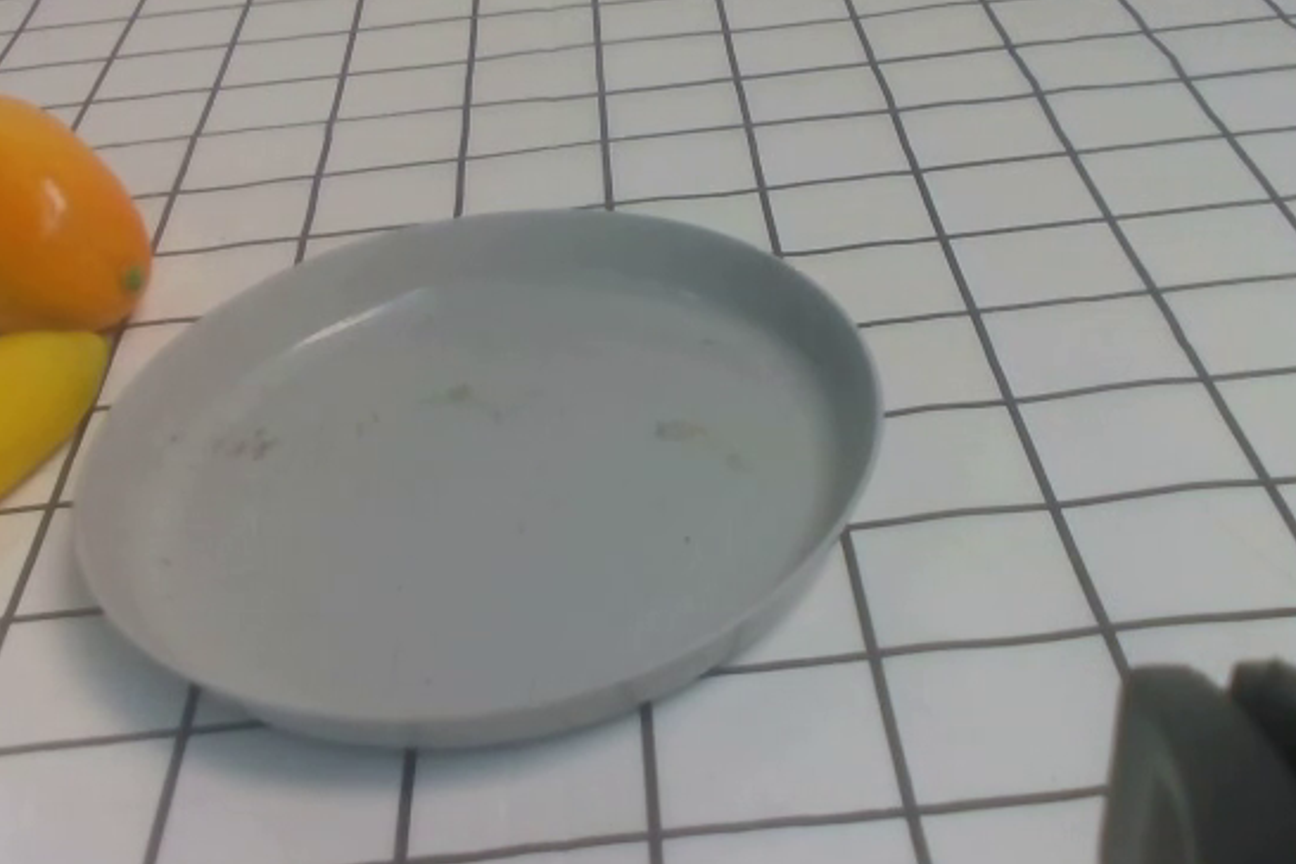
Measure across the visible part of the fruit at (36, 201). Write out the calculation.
Actual span ~ 6.1 cm
Edge pixels: (36, 110), (36, 328)
Span in the image = 328 - 110 = 218 px
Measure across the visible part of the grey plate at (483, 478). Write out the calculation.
Actual span ~ 19.0 cm
Edge pixels: (80, 552), (879, 411)
Span in the image = sqrt((879 - 80)**2 + (552 - 411)**2) = 811 px
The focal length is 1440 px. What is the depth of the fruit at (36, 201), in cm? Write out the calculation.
Distance from the camera = focal length * actual span / span in the image = 1440 * 6.1 / 218 = 40.3 cm
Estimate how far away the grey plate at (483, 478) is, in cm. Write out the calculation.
Distance from the camera = focal length * actual span / span in the image = 1440 * 19.0 / 811 = 33.7 cm
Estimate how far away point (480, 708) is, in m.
0.300
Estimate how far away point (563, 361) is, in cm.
38.9
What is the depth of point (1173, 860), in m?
0.102
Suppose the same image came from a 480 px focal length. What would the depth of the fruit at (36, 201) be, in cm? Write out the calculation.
Distance from the camera = focal length * actual span / span in the image = 480 * 6.1 / 218 = 13.4 cm
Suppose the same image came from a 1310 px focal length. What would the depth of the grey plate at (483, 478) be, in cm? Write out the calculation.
Distance from the camera = focal length * actual span / span in the image = 1310 * 19.0 / 811 = 30.7 cm
